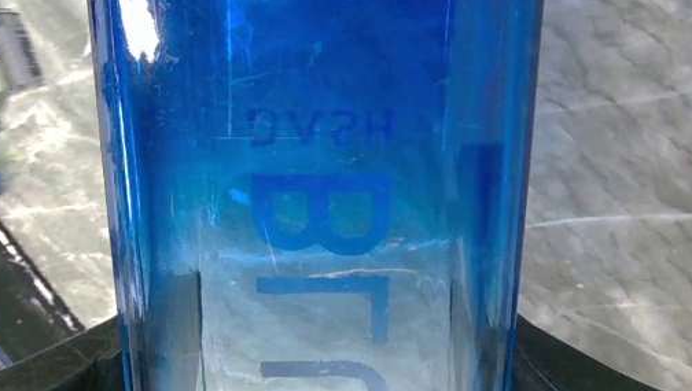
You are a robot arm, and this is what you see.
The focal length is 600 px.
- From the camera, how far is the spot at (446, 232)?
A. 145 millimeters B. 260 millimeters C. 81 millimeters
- C
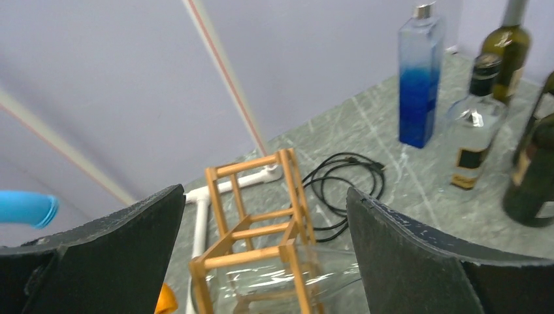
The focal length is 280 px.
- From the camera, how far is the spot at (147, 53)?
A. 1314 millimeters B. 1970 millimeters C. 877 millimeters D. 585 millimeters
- D
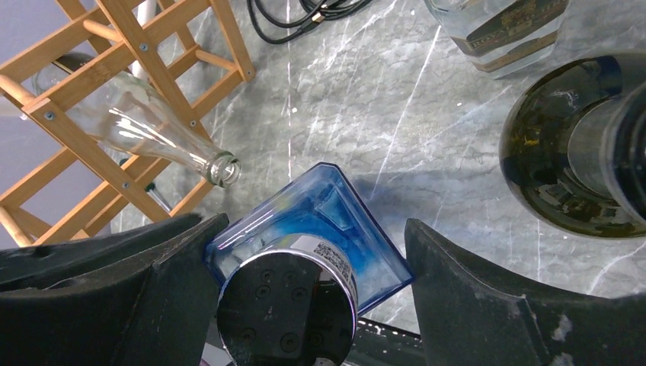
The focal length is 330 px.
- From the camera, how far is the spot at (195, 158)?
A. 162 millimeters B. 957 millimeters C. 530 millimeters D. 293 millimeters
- D
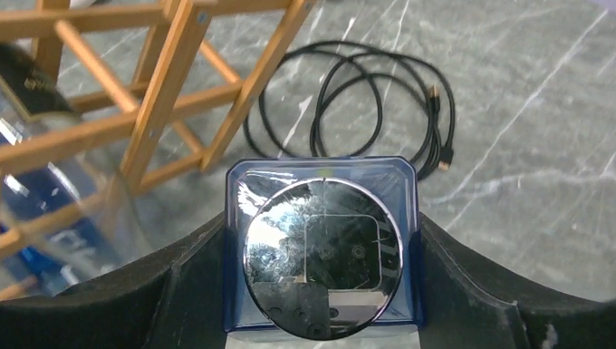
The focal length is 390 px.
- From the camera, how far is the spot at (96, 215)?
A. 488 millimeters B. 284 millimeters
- B
